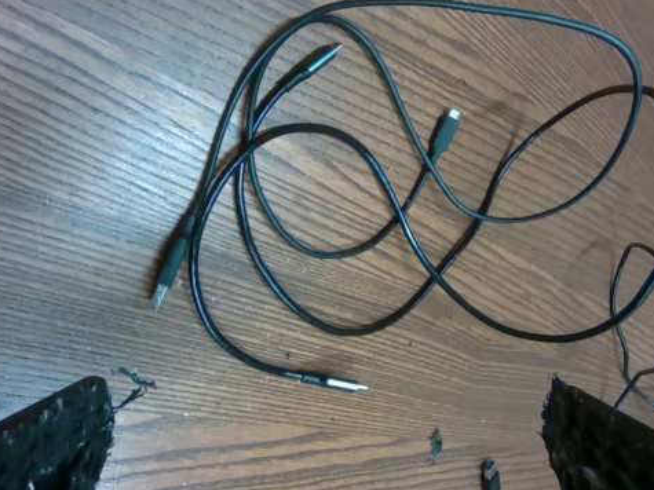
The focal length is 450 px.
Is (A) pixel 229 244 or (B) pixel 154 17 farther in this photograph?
(A) pixel 229 244

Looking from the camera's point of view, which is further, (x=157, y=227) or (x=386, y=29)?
(x=386, y=29)

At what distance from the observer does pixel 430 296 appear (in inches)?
12.87

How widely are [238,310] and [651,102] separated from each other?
476 mm

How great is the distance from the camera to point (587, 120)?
1.313 feet

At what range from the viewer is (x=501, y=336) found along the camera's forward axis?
377 mm

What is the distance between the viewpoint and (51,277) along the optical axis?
0.202 meters

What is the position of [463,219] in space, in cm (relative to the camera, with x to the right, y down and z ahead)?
(10.2, -1.9, 33.4)

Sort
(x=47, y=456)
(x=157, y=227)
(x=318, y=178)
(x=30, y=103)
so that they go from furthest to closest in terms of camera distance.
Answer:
(x=318, y=178), (x=157, y=227), (x=30, y=103), (x=47, y=456)

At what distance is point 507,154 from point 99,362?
0.313 meters

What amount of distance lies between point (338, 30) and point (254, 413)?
0.230m

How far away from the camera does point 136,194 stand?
215mm

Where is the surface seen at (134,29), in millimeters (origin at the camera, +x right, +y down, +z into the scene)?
(-88, -99, 205)

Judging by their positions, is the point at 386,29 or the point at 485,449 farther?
the point at 485,449

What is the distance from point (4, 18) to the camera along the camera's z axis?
0.181 m

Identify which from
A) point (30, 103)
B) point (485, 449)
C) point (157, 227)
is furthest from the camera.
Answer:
point (485, 449)

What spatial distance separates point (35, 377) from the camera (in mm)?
204

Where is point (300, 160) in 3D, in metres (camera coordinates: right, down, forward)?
(-0.015, -0.049, 0.258)

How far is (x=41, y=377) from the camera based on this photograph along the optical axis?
205 mm

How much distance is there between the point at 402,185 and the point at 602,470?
236mm

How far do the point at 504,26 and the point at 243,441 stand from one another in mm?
339

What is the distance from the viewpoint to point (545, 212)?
38.2cm

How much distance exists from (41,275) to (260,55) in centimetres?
15.0
